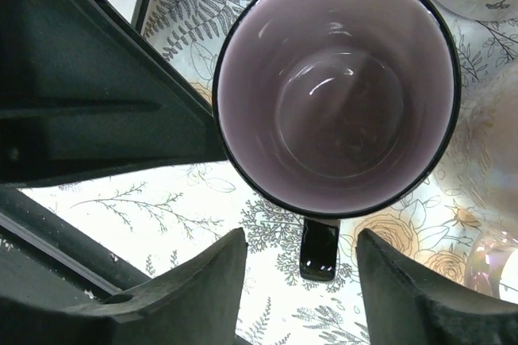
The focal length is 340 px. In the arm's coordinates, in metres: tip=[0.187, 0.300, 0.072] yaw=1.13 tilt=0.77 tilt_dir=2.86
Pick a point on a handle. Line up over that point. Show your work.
Handle: at (319, 251)
Where the gripper would land: (300, 236)
Offset right in the image ≈ 0.010 m
Offset up in the image ≈ -0.004 m
Image right, in the arm's axes = (cos(yaw), sin(yaw)) = (cos(1.13), sin(1.13)) = (0.427, 0.904)
Image up, in the arm's axes = (-sin(yaw), cos(yaw)) = (-0.904, 0.427)
Move = offset right * image right + offset up * image up = 0.010 * (0.427, 0.904) + (-0.004) * (-0.904, 0.427) = (0.008, 0.007) m
New position = tip + move = (0.187, 0.300) + (0.008, 0.007) = (0.195, 0.307) m
Length of the move = sqrt(0.008^2 + 0.007^2) = 0.011 m
Lined up to begin with (within 0.02 m)? 0.011 < 0.02, so yes
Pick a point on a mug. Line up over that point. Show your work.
Mug: at (337, 82)
Where the gripper would land: (300, 236)
Offset right in the image ≈ 0.013 m
Offset up in the image ≈ 0.075 m
Image right, in the arm's axes = (cos(yaw), sin(yaw)) = (cos(1.13), sin(1.13)) = (0.427, 0.904)
Image up, in the arm's axes = (-sin(yaw), cos(yaw)) = (-0.904, 0.427)
Move = offset right * image right + offset up * image up = 0.013 * (0.427, 0.904) + 0.075 * (-0.904, 0.427) = (-0.062, 0.044) m
New position = tip + move = (0.187, 0.300) + (-0.062, 0.044) = (0.125, 0.344) m
Length of the move = sqrt((-0.062)^2 + 0.044^2) = 0.076 m
Lined up to begin with (within 0.02 m)? 0.076 >= 0.02, so no
